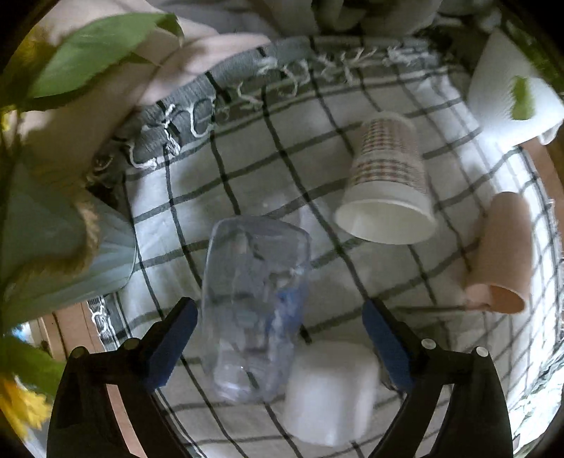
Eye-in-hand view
[request] Judging by depth only, is the surface at (307, 389) nearer to the viewer than the surface at (129, 169)? Answer yes or no.
[reply] Yes
[request] Need depth of the surface at (441, 199) from the camera. Measure in cm. No need to be exact.
[reply] Approximately 17 cm
[request] What's the depth to the surface at (244, 169), in cm? No need to be exact.
[reply] Approximately 19 cm
[request] distance from camera to the surface at (319, 391), in cm? No need to be exact.
[reply] Approximately 11 cm
[request] Need depth of the surface at (102, 322) from the camera. Measure in cm. No need to be exact.
[reply] Approximately 19 cm
[request] need distance the surface at (441, 199) to the surface at (243, 265)
Measure in cm. No need to be exact.
[reply] Approximately 19 cm
